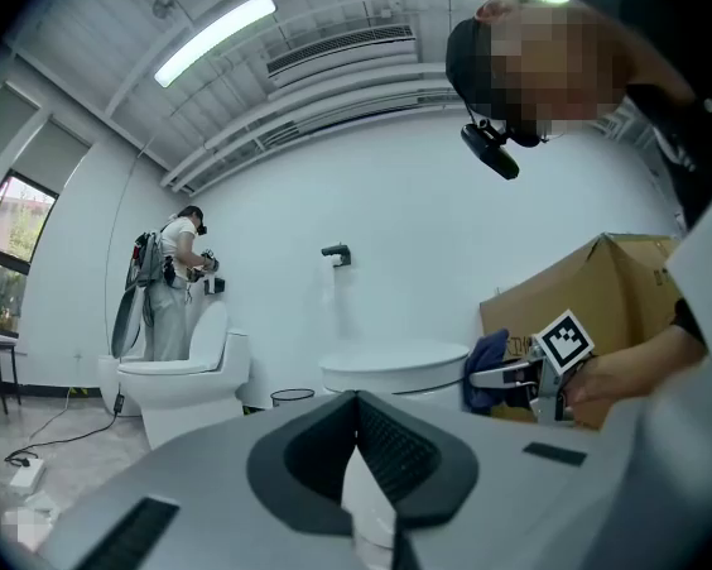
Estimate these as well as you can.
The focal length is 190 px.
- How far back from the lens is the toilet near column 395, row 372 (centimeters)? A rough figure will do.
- Estimated at 25 cm.
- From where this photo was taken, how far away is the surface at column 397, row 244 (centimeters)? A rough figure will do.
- Maybe 117 cm.
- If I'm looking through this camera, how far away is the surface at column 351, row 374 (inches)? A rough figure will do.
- The depth is 11 in.
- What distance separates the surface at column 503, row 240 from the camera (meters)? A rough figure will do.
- I'd say 1.02 m.
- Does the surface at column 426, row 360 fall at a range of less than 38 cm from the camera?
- yep
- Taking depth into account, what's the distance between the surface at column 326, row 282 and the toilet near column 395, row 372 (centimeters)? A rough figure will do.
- It comes to 92 cm.
